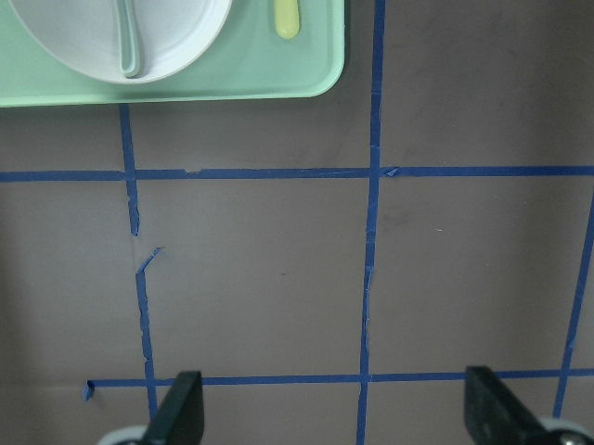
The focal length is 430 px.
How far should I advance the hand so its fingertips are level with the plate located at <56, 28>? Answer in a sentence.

Along the gripper's pointing direction, the plate located at <56, 28> lies ahead of the fingertips by 24.8 centimetres.

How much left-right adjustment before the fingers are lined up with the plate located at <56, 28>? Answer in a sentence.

The arm's lateral step to align the jaws with the plate located at <56, 28> is 23.4 centimetres left.

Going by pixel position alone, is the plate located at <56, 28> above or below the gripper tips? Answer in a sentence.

The plate located at <56, 28> appears above the gripper tips in the picture.

